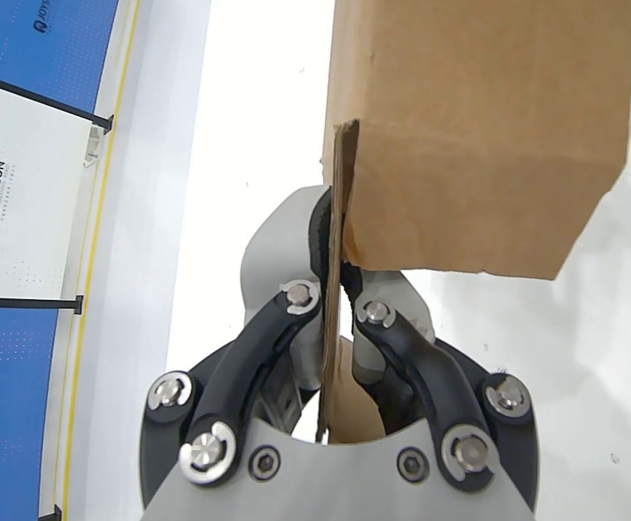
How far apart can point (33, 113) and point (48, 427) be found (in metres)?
2.012

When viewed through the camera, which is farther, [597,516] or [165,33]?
[165,33]

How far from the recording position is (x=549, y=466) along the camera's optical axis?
21.8 cm

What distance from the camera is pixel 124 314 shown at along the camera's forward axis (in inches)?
78.51

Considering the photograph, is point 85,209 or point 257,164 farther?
point 85,209

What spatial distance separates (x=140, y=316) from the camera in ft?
6.178

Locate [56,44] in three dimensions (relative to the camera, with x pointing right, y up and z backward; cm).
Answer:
(-184.6, 150.8, -229.7)

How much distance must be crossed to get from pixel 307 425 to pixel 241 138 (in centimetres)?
35.6

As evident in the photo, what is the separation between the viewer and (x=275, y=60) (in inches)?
17.50

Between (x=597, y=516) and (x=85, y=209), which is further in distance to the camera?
(x=85, y=209)

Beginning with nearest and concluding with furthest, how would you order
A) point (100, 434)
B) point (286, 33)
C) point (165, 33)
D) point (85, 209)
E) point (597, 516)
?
point (597, 516)
point (286, 33)
point (100, 434)
point (165, 33)
point (85, 209)

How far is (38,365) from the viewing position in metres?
2.239

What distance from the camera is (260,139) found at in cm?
44.4

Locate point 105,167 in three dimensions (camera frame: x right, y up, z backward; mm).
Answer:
(-1500, 657, -2463)

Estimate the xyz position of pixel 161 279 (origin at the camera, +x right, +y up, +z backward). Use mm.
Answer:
(-767, -95, -1792)

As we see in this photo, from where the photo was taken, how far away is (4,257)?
2.116 meters

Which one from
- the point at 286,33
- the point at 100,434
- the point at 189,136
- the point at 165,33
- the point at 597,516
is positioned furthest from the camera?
the point at 165,33

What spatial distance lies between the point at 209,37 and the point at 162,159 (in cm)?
157.8

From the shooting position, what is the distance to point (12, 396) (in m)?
2.145

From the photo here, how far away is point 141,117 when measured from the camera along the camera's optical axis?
222.7cm

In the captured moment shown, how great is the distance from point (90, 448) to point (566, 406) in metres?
2.504

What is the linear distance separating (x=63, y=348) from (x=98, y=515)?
100.0 cm

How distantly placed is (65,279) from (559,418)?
9.145ft
